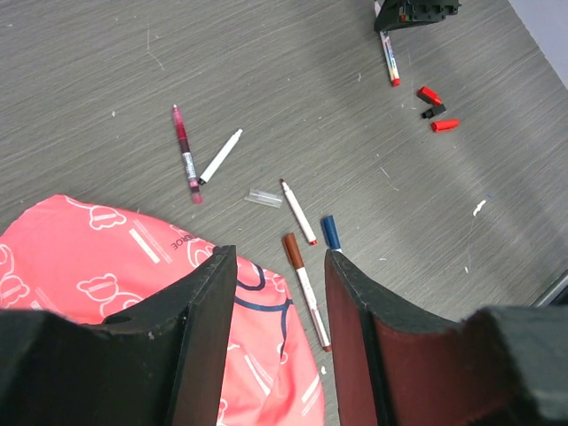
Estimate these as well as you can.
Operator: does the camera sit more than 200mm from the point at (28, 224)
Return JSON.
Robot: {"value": true}
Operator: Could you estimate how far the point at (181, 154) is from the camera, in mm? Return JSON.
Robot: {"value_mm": 400}
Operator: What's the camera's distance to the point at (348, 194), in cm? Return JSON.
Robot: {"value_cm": 44.2}
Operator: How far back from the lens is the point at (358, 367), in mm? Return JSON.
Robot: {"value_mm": 79}
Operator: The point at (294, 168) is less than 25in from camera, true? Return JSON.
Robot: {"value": true}
